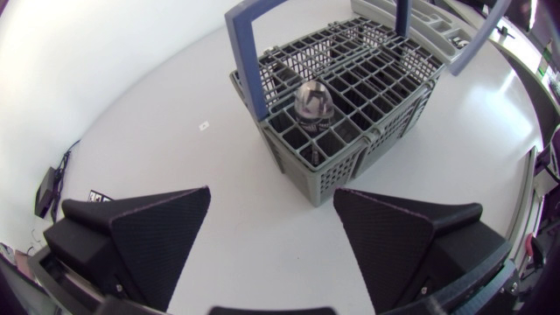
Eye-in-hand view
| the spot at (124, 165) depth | 33.9 cm |
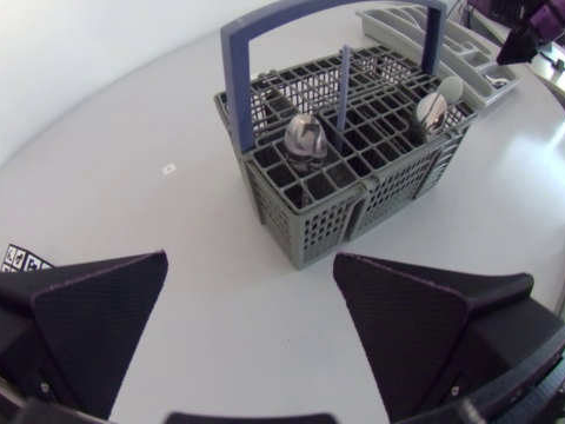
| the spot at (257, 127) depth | 19.9 cm |
